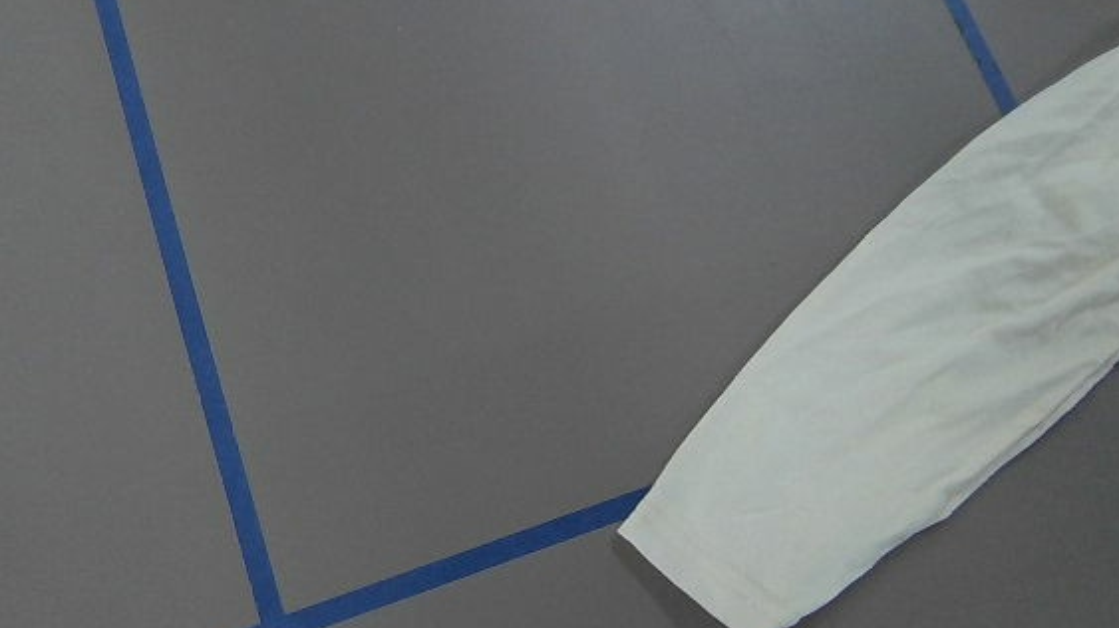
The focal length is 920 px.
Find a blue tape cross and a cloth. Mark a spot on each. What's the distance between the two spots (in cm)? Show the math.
Blue tape cross: at (247, 527), depth: about 38.1 cm
Cloth: at (972, 318), depth: about 41.6 cm
Difference across the image: about 32.8 cm
Depth difference = 41.6 - 38.1 = 3.5 cm
Total distance = sqrt(difference across the image^2 + depth difference^2) = sqrt(32.8^2 + 3.5^2) = 33.0 cm
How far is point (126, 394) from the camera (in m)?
0.392
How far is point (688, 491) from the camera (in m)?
0.389
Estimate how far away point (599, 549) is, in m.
0.387
